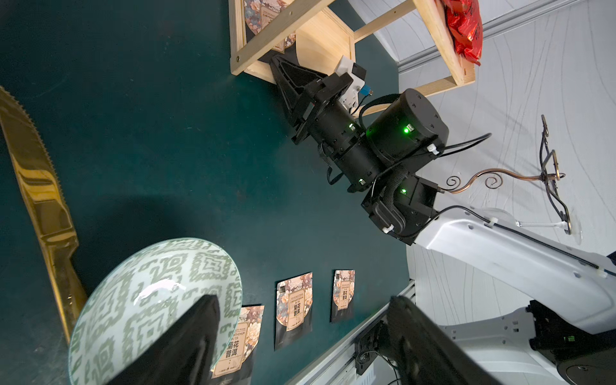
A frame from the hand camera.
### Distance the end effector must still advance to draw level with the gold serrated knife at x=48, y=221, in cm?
7.0

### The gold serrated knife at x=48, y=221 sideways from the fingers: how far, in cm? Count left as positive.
19.2

